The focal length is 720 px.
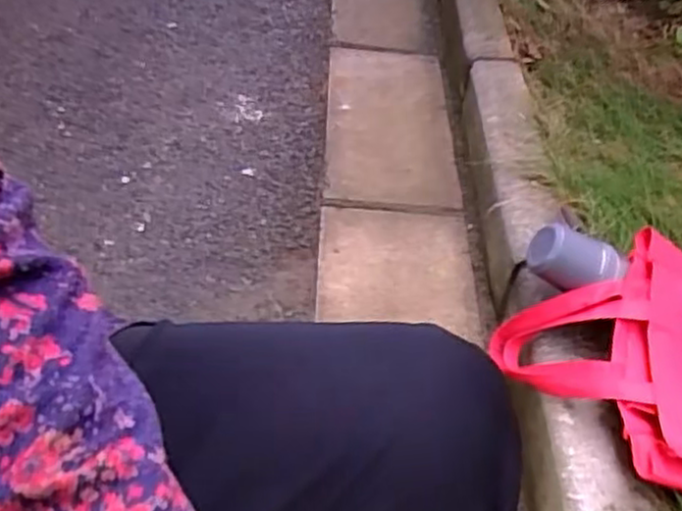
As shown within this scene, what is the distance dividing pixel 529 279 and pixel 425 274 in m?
0.21

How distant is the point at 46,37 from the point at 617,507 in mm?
1400

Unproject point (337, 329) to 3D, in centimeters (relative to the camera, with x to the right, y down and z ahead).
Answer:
(-0.2, 4.3, 44.0)

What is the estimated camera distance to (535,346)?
84.7cm

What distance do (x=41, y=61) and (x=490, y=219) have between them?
3.170 ft

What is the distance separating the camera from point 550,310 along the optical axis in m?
0.83

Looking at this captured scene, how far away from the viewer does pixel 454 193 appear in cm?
123.3

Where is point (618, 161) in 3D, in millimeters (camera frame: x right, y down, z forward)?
(442, -150, 1120)

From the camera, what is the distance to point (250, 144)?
1280mm

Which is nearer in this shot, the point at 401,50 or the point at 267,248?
the point at 267,248

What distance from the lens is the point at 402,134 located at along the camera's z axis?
129.0cm

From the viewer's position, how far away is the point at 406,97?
4.469 ft

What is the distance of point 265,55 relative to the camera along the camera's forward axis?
1495 mm

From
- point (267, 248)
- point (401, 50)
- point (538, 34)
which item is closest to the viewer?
point (267, 248)

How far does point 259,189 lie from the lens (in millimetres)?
1194

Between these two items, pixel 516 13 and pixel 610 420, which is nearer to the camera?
pixel 610 420

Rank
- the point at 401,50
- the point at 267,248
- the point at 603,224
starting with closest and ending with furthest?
1. the point at 603,224
2. the point at 267,248
3. the point at 401,50

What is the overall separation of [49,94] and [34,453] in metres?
1.25

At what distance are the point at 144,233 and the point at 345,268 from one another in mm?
311

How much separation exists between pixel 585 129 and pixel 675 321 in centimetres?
47.7

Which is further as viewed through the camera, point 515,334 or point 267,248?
point 267,248

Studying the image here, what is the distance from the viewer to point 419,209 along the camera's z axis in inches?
45.65

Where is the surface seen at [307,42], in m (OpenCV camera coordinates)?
(-0.072, -0.463, 1.535)
